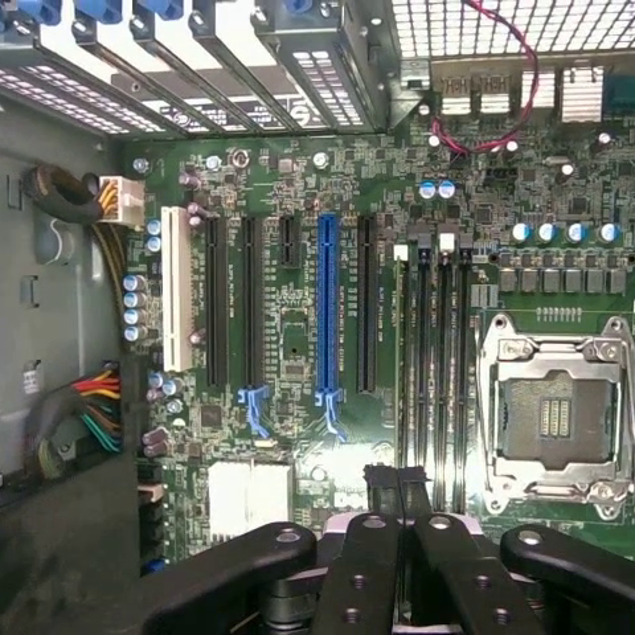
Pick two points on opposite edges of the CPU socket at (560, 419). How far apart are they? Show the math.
True size ≈ 8.4 cm
Endpoints: (560, 335), (560, 500)
Apparent size = 500 - 335 = 165 px
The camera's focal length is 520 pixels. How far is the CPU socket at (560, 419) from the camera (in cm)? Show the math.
Distance from the camera = focal length · true size / apparent size = 520 · 8.4 / 165 = 26.5 cm
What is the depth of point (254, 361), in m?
0.276
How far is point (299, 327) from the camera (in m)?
0.278
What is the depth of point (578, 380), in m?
0.258
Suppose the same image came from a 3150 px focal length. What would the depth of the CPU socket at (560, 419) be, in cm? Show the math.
Distance from the camera = focal length · true size / apparent size = 3150 · 8.4 / 165 = 160.4 cm
